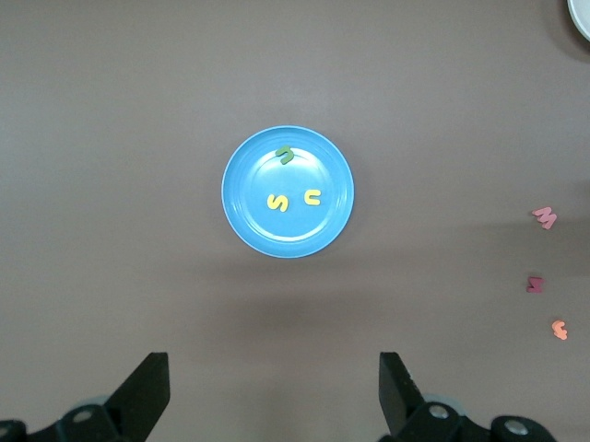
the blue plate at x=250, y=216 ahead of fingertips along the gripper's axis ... 0.396 m
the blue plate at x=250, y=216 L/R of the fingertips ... left
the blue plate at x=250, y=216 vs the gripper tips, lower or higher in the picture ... higher
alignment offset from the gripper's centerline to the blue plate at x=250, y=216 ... left by 0.064 m, up by 0.041 m
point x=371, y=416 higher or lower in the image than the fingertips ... lower
